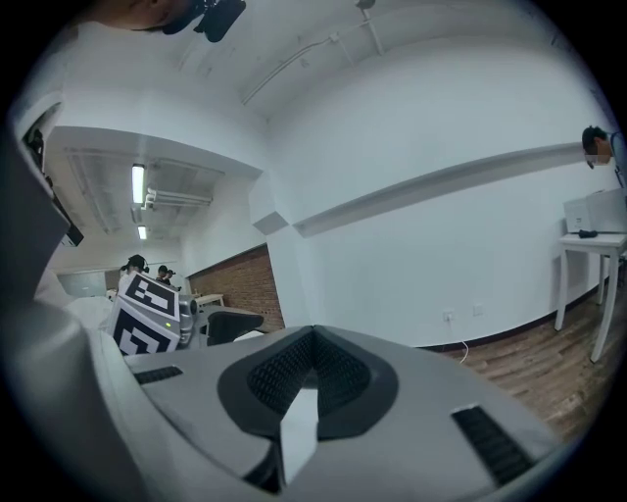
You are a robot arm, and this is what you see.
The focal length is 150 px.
What distance separates pixel (308, 261) from the camera (centimetres)? A rough figure will do. Just the number.
142
Is it pixel (413, 176) or pixel (326, 301) that's closer to the camera?
pixel (413, 176)
Range to pixel (258, 290) (centimetres)? A rough figure will do. Just the number.
186
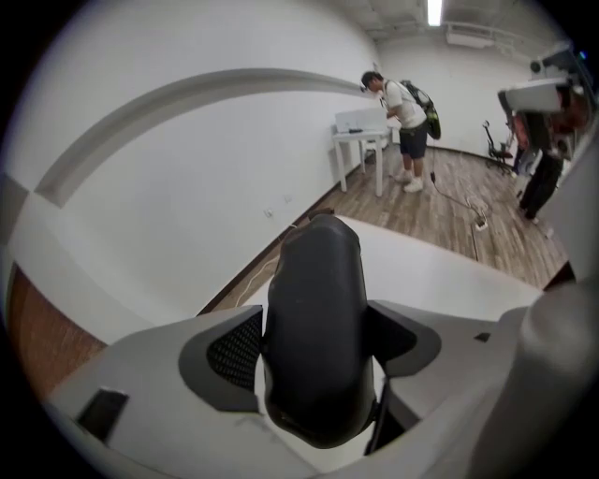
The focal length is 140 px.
What distance separates pixel (389, 186) from the camera (centimetres)? A rough figure will do. Just the number.
151
Is it pixel (361, 196) or pixel (212, 191) that's closer to the camera?
pixel (212, 191)
Range to pixel (209, 294) (centimetres)? A rough figure will do. Just the number.
95
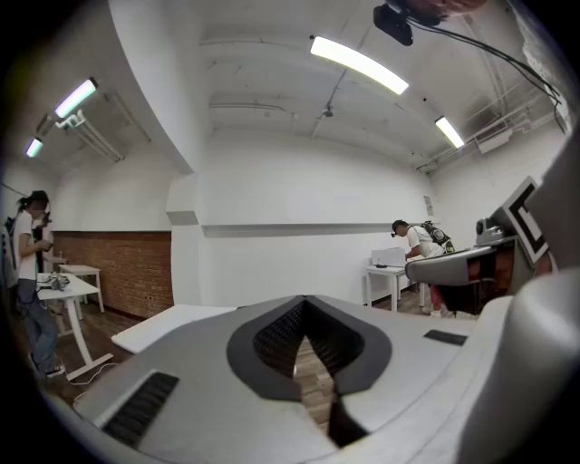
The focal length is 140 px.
What distance separates pixel (213, 198) from the camera (centimetres)? A rough figure will do. Just the number.
146
Is it pixel (220, 263) or pixel (397, 195) that's closer to the camera?
pixel (220, 263)
Range to pixel (277, 286) (centimetres)? A rough figure will do. Just the number.
161
